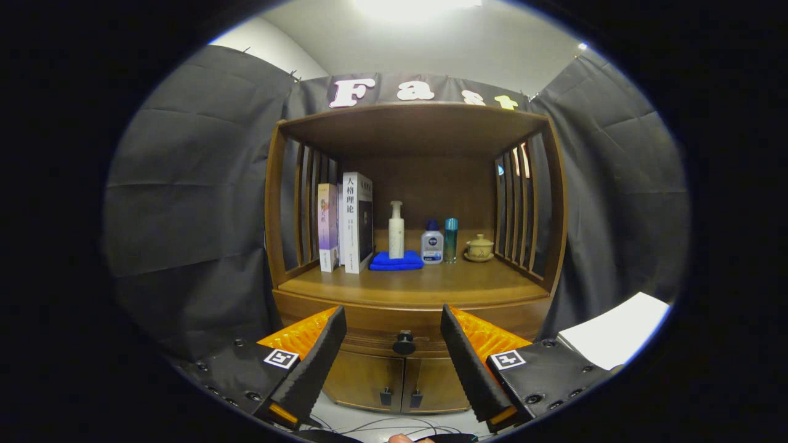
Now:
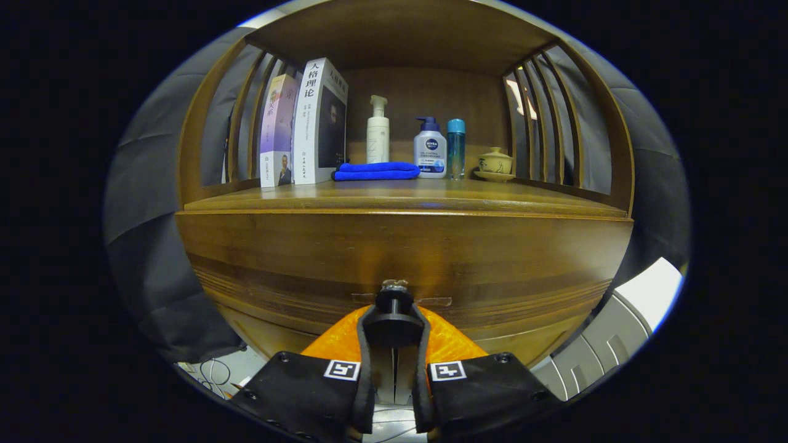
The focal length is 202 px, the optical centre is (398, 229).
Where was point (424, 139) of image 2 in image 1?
[427, 238]
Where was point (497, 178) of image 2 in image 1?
[480, 260]
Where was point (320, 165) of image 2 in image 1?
[360, 259]
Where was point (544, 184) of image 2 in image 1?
[511, 264]
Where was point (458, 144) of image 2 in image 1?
[451, 237]
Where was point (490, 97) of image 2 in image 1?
[483, 179]
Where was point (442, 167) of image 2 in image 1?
[440, 256]
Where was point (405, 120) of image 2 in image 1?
[415, 209]
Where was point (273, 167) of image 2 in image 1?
[329, 259]
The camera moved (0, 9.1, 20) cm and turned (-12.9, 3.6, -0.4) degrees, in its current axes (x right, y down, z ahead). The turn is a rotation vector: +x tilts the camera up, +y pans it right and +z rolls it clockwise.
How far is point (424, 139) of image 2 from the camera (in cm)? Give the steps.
Same point in image 1: (427, 238)
Lens distortion: too large to triangulate
Depth ≈ 36.6 cm
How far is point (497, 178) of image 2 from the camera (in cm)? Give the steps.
Same point in image 1: (480, 260)
Lens distortion: too large to triangulate
Depth ≈ 38.6 cm
